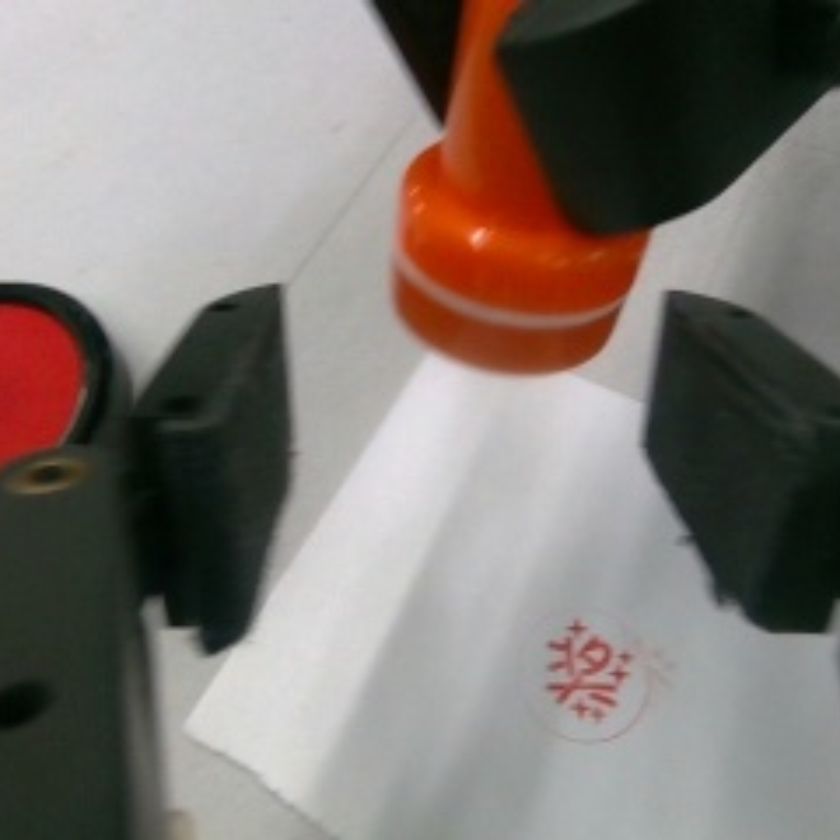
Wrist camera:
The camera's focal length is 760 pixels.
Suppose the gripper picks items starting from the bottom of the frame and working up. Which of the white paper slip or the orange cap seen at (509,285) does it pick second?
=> the orange cap
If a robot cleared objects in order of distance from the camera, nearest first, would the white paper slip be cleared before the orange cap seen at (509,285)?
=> no
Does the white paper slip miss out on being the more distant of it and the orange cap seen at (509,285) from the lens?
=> no
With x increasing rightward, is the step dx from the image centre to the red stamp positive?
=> yes
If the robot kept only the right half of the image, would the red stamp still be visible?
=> yes
